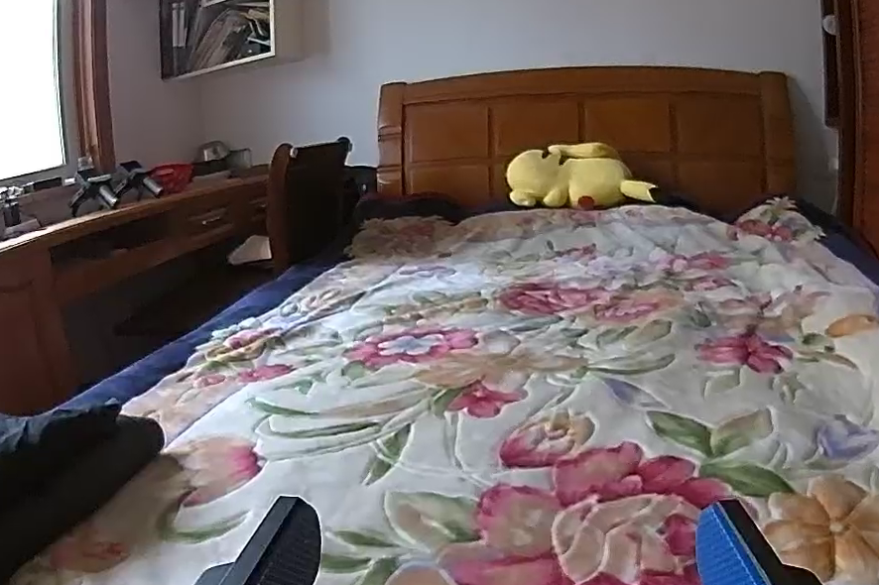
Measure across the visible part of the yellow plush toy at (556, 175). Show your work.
Physical span ≈ 37.4 cm
Edge pixels: (507, 175), (631, 175)
Span in the image = 631 − 507 = 124 px
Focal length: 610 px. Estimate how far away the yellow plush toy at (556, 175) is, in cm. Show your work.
Distance from the camera = focal length × physical span ÷ span in the image = 610 × 37.4 ÷ 124 = 184.0 cm
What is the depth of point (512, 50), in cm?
191.1
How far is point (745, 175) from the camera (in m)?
1.876
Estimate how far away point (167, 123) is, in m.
1.915
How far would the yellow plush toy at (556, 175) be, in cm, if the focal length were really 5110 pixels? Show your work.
Distance from the camera = focal length × physical span ÷ span in the image = 5110 × 37.4 ÷ 124 = 1541.2 cm
